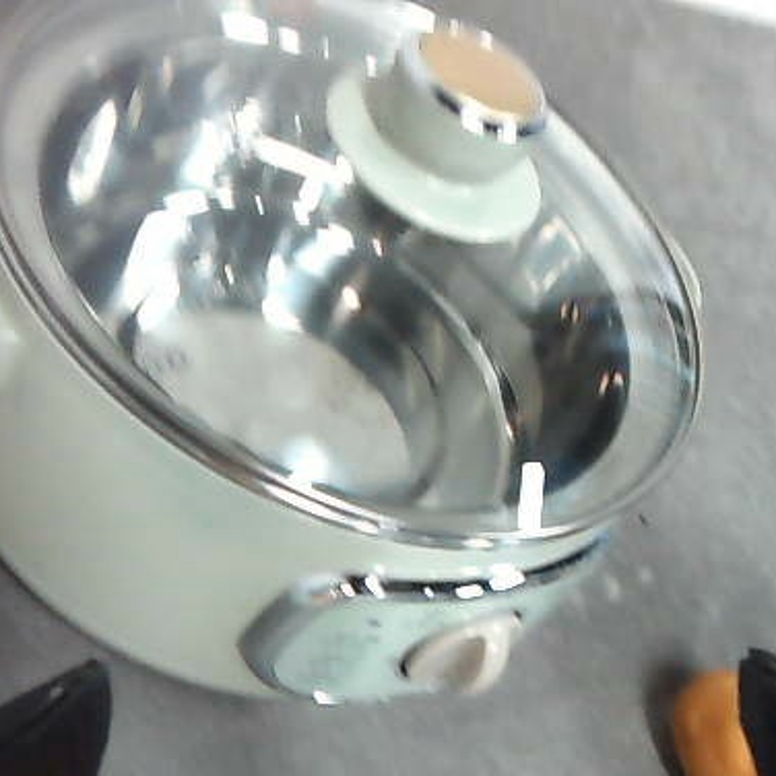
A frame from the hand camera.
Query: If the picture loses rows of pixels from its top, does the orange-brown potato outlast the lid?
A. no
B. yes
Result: B
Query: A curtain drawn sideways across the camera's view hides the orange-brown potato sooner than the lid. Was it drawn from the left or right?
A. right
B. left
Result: A
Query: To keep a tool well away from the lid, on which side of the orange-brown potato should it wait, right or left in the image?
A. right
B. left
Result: A
